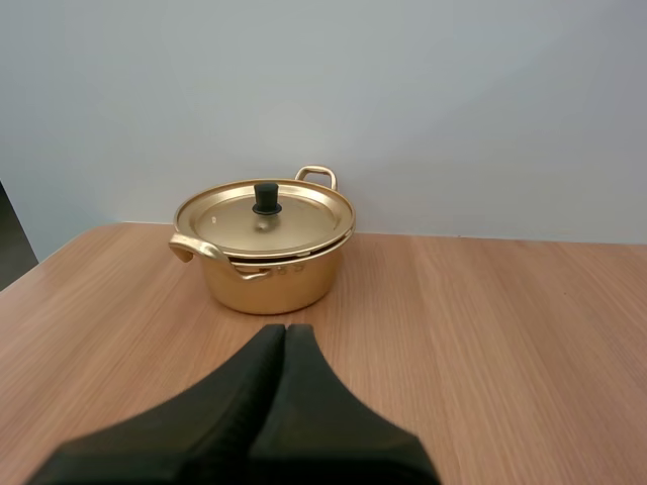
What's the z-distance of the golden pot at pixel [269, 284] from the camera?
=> 324 millimetres
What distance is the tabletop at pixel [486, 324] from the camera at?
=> 348 millimetres
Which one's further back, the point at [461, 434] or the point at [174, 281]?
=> The point at [174, 281]
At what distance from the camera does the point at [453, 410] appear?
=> 269 millimetres
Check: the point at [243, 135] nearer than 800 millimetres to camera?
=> Yep
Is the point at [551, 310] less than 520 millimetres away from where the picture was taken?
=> Yep
